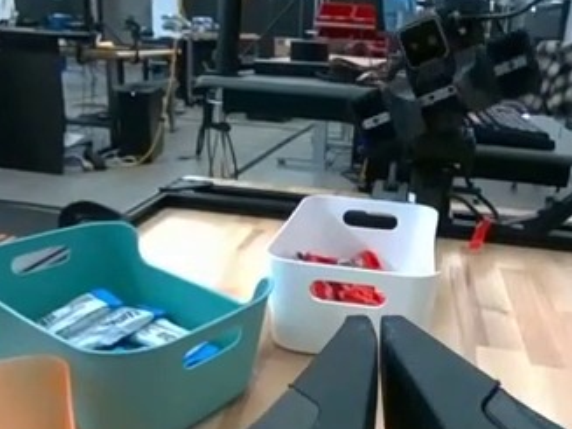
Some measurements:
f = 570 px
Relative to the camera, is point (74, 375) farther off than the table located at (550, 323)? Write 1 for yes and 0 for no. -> 0
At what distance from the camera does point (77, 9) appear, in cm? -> about 440.0 centimetres
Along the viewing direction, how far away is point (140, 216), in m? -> about 0.736 metres
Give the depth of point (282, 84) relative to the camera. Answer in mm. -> about 1122 millimetres
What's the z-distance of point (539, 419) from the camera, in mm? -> about 64 millimetres
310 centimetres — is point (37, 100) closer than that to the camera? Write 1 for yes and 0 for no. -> 0
